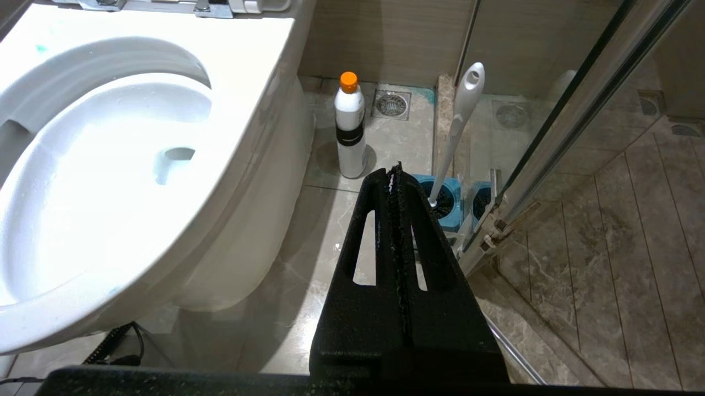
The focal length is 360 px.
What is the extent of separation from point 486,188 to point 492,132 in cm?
7.5

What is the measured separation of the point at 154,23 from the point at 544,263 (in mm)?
784

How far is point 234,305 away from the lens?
70.6 centimetres

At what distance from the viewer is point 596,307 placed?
653mm

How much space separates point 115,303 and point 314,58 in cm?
78.0

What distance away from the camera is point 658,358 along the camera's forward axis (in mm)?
619

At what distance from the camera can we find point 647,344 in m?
0.63

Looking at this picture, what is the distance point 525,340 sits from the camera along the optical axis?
606mm

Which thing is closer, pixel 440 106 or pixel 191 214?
pixel 191 214

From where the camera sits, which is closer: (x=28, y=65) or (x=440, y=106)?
(x=28, y=65)

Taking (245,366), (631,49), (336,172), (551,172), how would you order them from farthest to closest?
(336,172) → (245,366) → (551,172) → (631,49)

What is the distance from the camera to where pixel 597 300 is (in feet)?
2.16

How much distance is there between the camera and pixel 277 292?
0.71 metres

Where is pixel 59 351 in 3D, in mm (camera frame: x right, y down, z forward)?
(-575, 305, 689)

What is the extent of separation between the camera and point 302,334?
67.3cm

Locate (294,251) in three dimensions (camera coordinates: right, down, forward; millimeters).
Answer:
(-122, 114, 752)

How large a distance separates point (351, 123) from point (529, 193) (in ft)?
1.30

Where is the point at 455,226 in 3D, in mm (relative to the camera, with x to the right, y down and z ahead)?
(165, 47, 570)

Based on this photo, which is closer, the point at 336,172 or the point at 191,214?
the point at 191,214

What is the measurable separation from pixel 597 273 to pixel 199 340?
785mm

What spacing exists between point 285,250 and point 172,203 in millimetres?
415

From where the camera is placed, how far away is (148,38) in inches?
19.23

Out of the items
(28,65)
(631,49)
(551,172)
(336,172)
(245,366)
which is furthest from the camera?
(336,172)
